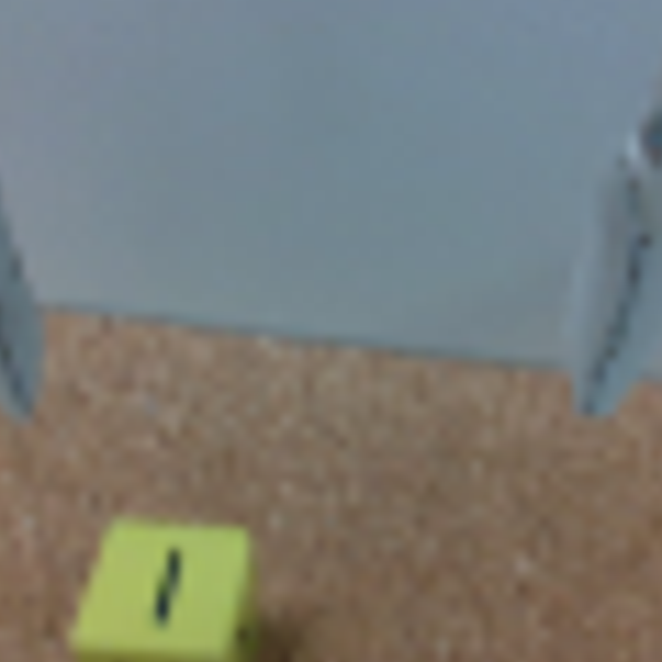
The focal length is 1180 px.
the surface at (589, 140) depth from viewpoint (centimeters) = 33.9
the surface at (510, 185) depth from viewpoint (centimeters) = 34.3
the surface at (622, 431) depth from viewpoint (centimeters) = 34.0
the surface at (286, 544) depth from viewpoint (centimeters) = 31.0
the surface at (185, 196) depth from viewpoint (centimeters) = 36.1
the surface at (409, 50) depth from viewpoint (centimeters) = 32.8
